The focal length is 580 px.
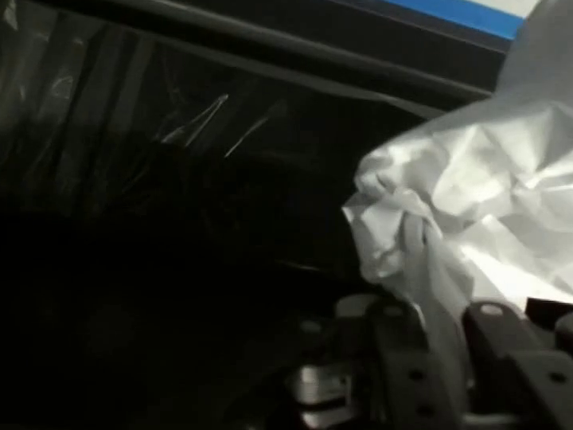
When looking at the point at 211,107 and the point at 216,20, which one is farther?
the point at 211,107

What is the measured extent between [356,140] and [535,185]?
0.474 meters

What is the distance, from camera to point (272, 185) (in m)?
0.596

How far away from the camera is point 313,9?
0.633ft

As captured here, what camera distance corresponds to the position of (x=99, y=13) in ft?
0.610

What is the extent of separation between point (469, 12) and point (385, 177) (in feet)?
0.330

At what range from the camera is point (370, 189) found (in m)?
0.149

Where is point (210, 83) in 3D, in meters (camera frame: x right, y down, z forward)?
(-0.074, -0.129, 0.568)

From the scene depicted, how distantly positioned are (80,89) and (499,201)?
46.6cm

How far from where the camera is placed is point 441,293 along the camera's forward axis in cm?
14.0

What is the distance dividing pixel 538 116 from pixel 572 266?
1.57 inches

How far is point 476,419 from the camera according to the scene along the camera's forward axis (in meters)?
0.097

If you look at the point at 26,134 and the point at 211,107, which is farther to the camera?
the point at 211,107

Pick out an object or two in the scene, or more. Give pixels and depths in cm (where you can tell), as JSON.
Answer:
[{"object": "crumpled white paper", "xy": [555, 209], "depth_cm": 14.5}, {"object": "clear plastic liner", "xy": [61, 90]}]

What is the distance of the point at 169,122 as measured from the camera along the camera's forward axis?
56.2 centimetres

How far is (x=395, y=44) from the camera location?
19.9 cm

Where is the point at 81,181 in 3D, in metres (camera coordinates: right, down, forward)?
(-0.188, -0.031, 0.543)

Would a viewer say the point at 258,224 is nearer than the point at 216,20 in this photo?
No
